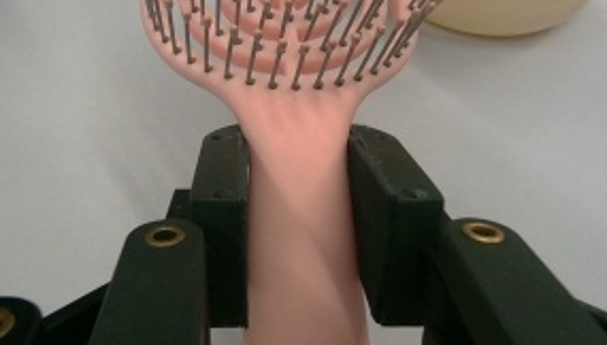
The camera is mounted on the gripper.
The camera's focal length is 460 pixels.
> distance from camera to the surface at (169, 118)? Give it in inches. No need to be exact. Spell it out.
Seven inches
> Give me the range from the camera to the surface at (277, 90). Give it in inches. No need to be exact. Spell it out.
Four inches
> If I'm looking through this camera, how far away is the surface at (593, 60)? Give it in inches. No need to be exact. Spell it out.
Nine inches
